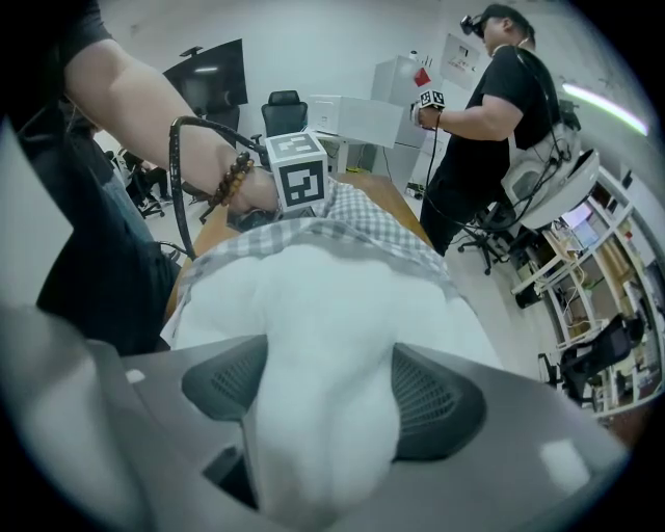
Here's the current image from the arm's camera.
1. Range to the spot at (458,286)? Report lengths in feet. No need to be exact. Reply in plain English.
4 ft from the camera.
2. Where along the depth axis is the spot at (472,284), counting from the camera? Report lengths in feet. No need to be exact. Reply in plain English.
It's roughly 4 ft from the lens.
